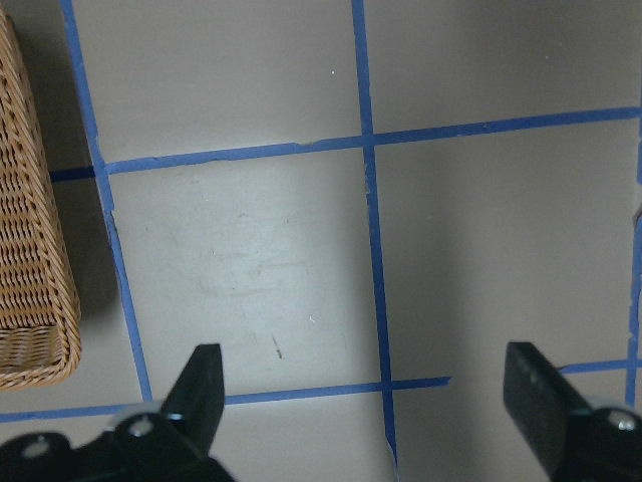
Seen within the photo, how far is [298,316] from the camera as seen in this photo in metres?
0.45

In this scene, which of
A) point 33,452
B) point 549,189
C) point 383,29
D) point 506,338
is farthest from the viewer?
point 506,338

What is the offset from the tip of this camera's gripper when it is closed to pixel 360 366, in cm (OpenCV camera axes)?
(1.9, 8.5, 29.9)

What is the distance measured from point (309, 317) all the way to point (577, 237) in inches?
10.10

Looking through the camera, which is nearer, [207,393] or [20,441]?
[20,441]

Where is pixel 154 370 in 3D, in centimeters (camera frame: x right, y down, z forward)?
(-17.1, 12.8, 46.1)

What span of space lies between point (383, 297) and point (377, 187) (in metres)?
0.10

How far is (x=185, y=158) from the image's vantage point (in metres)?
0.41

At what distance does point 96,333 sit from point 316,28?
347mm

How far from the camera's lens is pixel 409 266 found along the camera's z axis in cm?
43.4

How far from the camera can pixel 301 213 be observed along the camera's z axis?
0.42 meters

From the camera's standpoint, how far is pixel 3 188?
0.40 m

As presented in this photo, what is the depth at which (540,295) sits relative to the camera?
439 millimetres

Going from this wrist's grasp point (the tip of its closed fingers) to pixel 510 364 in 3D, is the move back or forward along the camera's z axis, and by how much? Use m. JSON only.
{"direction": "back", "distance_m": 0.019}

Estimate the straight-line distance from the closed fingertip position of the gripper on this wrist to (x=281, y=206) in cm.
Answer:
27.8

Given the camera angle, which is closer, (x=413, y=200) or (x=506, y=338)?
(x=413, y=200)

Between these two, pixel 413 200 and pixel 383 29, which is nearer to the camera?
pixel 383 29

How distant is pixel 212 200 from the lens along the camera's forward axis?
42.2 cm

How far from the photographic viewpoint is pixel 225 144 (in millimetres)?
411

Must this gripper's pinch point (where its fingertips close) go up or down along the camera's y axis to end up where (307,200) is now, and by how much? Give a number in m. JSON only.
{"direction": "up", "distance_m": 0.074}

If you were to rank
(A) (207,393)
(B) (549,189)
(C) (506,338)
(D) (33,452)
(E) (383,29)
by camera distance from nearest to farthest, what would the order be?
(D) (33,452) < (A) (207,393) < (E) (383,29) < (B) (549,189) < (C) (506,338)

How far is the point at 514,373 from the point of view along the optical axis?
5.39 inches

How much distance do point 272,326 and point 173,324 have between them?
0.313 ft

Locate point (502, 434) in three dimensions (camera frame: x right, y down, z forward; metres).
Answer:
(0.175, 0.197, 0.473)

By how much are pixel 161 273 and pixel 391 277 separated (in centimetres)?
21.5

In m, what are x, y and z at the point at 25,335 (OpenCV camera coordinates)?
(-0.276, 0.088, 0.425)

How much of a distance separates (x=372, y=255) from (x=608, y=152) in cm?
22.4
